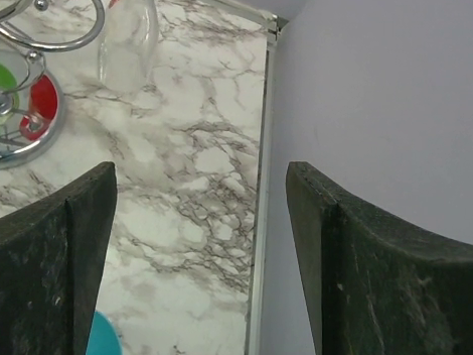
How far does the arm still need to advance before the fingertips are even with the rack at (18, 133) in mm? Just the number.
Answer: 196
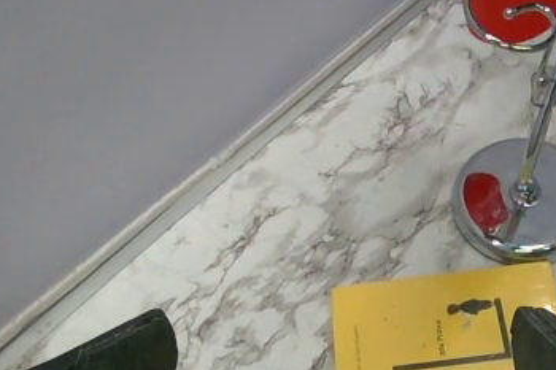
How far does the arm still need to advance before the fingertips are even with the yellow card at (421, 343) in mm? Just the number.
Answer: 219
